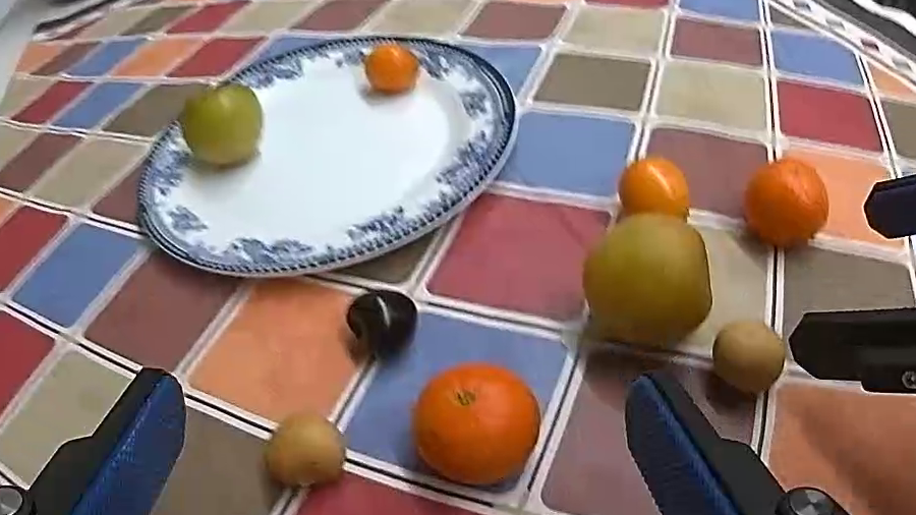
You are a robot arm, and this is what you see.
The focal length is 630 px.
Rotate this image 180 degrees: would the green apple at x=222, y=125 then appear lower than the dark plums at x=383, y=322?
Yes

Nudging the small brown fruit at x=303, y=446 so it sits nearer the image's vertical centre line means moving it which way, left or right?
Right

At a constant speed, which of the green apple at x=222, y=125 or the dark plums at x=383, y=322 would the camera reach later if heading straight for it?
The green apple

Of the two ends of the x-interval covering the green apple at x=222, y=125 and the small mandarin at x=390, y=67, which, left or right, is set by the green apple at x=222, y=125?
Left

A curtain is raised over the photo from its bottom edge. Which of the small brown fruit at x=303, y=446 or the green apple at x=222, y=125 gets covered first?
The small brown fruit

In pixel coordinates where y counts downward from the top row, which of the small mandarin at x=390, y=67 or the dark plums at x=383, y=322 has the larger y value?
The dark plums

